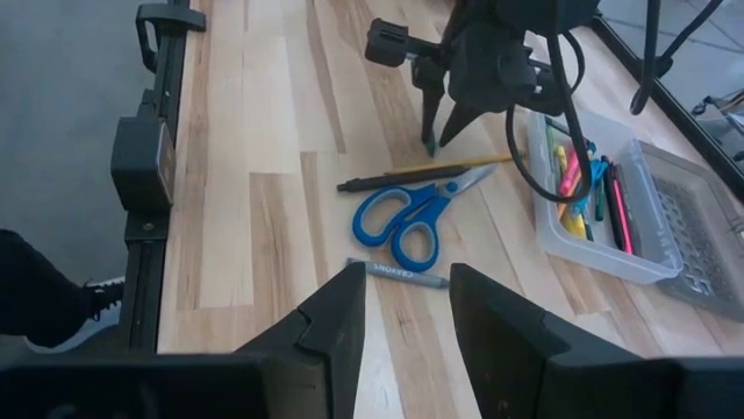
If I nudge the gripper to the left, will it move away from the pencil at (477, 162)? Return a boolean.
true

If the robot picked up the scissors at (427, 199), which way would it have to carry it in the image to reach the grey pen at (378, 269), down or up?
down

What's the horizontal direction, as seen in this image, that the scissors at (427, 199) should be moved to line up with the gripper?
left

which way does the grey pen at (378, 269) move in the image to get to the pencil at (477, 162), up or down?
up

